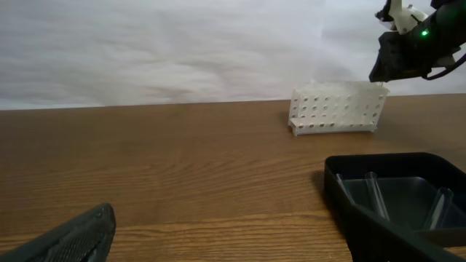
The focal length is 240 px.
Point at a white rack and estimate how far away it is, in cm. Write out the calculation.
Position in the image: (337, 106)
Endpoints: (290, 109), (383, 106)
Size in the image = √((383 − 290)² + (109 − 106)²) = 93 px
Physical size ≈ 19.3 cm
Depth = focal length × physical size / size in the image = 240 × 19.3 / 93 = 49.8 cm
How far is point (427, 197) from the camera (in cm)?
33.5
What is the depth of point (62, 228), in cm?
7.3
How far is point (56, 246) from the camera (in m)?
0.068
